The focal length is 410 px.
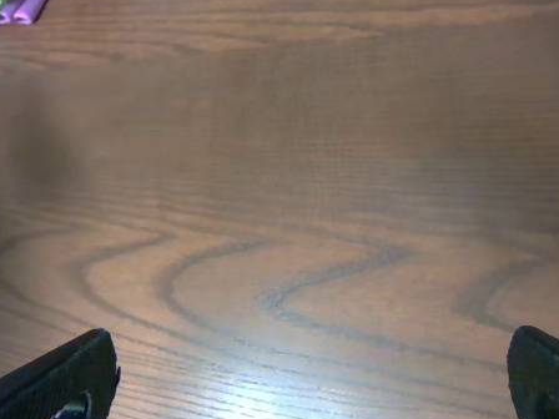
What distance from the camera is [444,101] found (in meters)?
0.292

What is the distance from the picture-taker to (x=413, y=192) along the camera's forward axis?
0.931ft

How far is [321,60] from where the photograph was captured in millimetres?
340

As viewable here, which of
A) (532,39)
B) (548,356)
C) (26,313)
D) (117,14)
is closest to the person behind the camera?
(548,356)

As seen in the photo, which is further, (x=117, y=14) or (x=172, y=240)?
(x=117, y=14)

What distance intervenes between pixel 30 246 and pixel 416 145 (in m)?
0.367

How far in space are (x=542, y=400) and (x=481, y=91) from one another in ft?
0.857

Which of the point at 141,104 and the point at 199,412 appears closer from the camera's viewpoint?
the point at 199,412

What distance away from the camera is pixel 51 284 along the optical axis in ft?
1.250

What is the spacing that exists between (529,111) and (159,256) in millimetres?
305

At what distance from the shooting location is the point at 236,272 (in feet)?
1.042

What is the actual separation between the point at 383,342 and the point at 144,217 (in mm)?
227

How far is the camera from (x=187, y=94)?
383mm

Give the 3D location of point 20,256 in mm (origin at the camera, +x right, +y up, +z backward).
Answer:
(-249, -45, -405)

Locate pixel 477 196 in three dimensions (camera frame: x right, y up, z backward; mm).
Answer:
(135, 9, -267)

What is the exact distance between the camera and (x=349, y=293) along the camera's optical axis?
0.282m

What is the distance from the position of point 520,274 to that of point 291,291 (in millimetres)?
154

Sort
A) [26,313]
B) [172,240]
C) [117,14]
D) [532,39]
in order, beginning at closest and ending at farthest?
[532,39] → [172,240] → [26,313] → [117,14]

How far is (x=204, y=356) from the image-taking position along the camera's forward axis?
0.309 meters

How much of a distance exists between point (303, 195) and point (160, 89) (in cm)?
18.8

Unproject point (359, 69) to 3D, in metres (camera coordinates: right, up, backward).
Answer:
(0.066, 0.114, -0.325)

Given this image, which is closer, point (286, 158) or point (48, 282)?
point (286, 158)

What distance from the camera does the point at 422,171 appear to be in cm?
28.5
